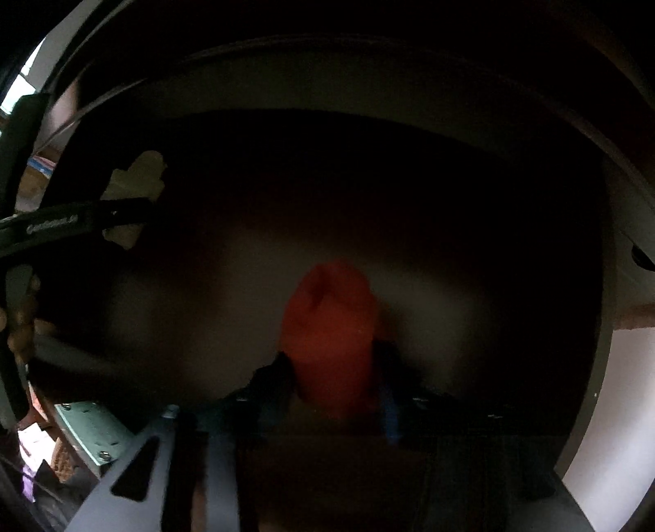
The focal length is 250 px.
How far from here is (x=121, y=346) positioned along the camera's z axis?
0.507 feet

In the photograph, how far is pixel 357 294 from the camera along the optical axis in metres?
0.11

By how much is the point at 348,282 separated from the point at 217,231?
10.6cm

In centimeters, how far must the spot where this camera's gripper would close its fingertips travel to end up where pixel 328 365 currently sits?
2.9

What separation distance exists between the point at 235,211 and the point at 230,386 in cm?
11.8

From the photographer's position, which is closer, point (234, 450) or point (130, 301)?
point (234, 450)

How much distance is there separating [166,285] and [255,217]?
0.277ft

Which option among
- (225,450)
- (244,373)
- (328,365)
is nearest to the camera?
(225,450)

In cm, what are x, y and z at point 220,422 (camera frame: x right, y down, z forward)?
(-3.5, 4.5, 6.6)

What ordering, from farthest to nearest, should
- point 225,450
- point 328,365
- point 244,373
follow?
point 244,373 > point 328,365 > point 225,450

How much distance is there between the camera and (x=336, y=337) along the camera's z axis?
101 millimetres

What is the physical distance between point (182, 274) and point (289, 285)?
0.08m

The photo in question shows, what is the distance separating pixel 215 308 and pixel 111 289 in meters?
0.12

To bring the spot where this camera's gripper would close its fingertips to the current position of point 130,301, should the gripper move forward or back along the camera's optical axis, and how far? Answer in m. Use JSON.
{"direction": "forward", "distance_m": 0.031}

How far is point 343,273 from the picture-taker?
0.12m

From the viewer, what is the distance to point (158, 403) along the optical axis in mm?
145

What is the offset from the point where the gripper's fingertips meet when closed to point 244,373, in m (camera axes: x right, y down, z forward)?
(-0.053, 0.021, 0.015)

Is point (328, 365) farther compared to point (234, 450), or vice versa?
point (328, 365)

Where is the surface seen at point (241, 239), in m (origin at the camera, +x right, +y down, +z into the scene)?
(-0.058, -0.028, 0.159)

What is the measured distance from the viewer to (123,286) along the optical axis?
16.3cm

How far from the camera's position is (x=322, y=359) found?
0.10 meters

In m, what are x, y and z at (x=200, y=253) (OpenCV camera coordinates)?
(-0.090, -0.020, 0.160)

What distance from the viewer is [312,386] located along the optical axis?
103mm

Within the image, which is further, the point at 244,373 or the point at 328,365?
the point at 244,373

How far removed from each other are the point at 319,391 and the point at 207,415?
5.1 centimetres

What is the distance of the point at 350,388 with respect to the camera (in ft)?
0.33
